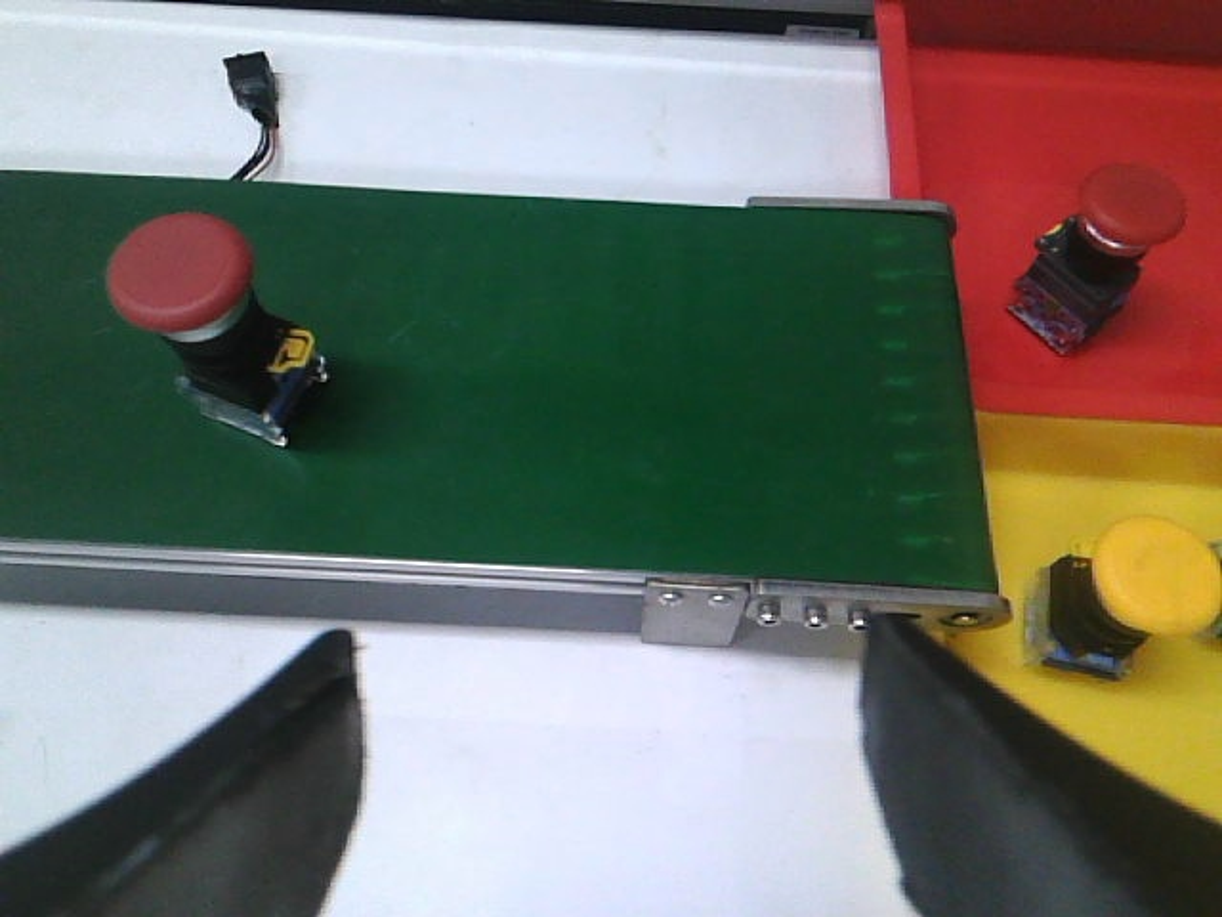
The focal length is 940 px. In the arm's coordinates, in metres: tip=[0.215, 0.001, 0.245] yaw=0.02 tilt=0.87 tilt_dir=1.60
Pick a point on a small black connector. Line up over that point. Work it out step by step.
Small black connector: at (252, 81)
Going straight down, the gripper lands at: (639, 870)
Error right in the picture ≈ -0.179 m
Error up in the picture ≈ 0.351 m
Picture right, in the arm's axes = (cos(yaw), sin(yaw)) = (cos(0.02), sin(0.02)) = (1.000, 0.020)
Picture up, in the arm's axes = (-sin(yaw), cos(yaw)) = (-0.020, 1.000)
Move = error right × picture right + error up × picture up = -0.179 × (1.000, 0.020) + 0.351 × (-0.020, 1.000) = (-0.186, 0.347) m
Goal = tip + move = (0.215, 0.001) + (-0.186, 0.347) = (0.029, 0.348) m
Length of the move = √((-0.186)² + 0.347²) = 0.394 m
Lined up already (within 0.02 m)? 0.394 ≥ 0.02, so no
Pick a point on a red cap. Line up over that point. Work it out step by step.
Red cap: at (180, 272)
Going straight down, the gripper lands at: (639, 870)
Error right in the picture ≈ -0.118 m
Error up in the picture ≈ 0.134 m
Picture right, in the arm's axes = (cos(yaw), sin(yaw)) = (cos(0.02), sin(0.02)) = (1.000, 0.020)
Picture up, in the arm's axes = (-sin(yaw), cos(yaw)) = (-0.020, 1.000)
Move = error right × picture right + error up × picture up = -0.118 × (1.000, 0.020) + 0.134 × (-0.020, 1.000) = (-0.121, 0.132) m
Goal = tip + move = (0.215, 0.001) + (-0.121, 0.132) = (0.094, 0.133) m
Length of the move = √((-0.121)² + 0.132²) = 0.179 m
Lined up already (within 0.02 m)? 0.179 ≥ 0.02, so no
